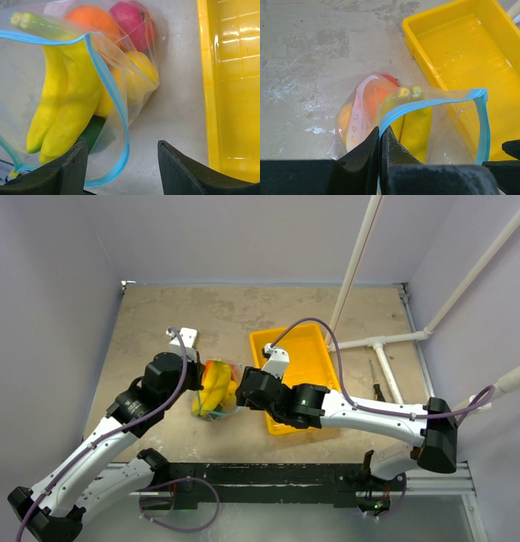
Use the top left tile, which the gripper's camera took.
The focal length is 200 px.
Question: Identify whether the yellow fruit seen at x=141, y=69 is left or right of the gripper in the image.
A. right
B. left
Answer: A

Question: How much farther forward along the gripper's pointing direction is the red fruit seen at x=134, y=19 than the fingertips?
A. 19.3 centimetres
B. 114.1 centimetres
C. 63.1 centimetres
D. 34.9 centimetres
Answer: A

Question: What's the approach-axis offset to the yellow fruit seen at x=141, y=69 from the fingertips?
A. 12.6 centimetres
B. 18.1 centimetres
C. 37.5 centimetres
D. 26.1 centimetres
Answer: A

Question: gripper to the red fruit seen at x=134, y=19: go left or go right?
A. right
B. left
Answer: A

